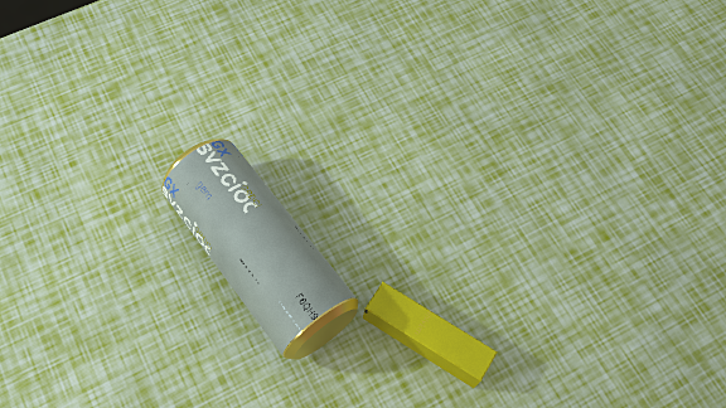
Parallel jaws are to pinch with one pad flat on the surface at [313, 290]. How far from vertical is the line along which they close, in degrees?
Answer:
~11°
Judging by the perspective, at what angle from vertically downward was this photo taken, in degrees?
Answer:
~25°
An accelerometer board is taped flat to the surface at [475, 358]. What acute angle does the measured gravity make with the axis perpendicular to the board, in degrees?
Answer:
~0°
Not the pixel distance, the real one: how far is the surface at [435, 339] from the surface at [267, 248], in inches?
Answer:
~4.3 inches
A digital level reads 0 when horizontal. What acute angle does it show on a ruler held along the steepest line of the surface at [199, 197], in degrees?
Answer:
~31°
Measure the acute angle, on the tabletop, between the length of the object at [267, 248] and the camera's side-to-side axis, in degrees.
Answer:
~52°
